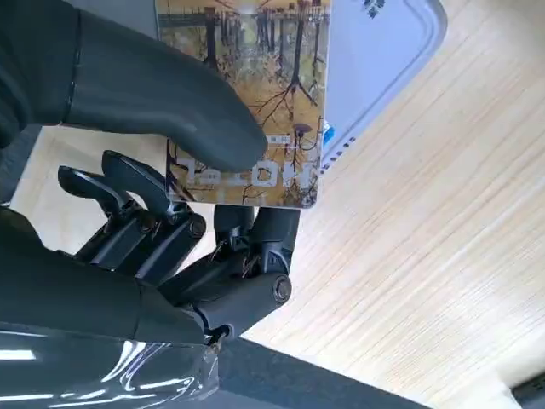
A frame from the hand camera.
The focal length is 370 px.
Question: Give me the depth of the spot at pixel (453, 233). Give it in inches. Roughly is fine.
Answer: 9 in.

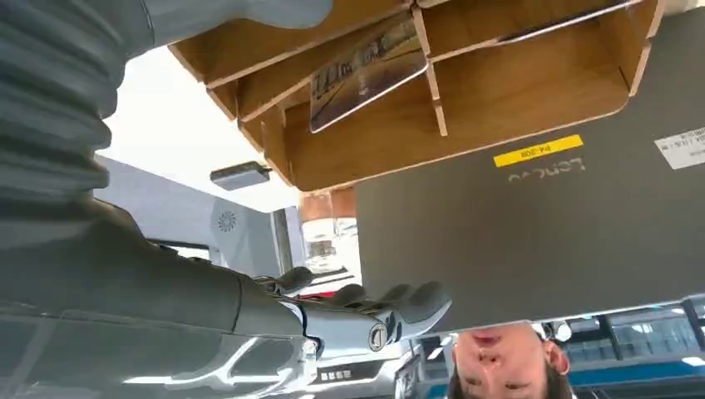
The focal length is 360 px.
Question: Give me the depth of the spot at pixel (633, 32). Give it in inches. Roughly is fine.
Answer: 7 in.

